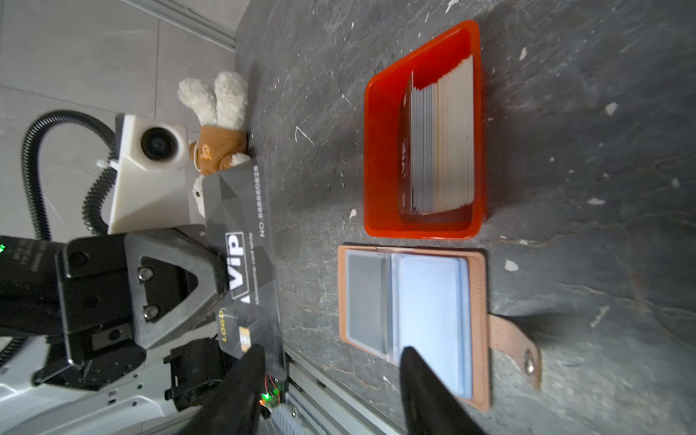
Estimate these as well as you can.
Which half, bottom or top, does the black VIP credit card located at (235, 197) occupy after the frame is given a three-quarter turn clockwise?
bottom

A vertical line starts at the photo's centre and slides sideways. To cross the black VIP credit card located at (235, 197) before reaching a side edge, which way should it slide, left or right?
left

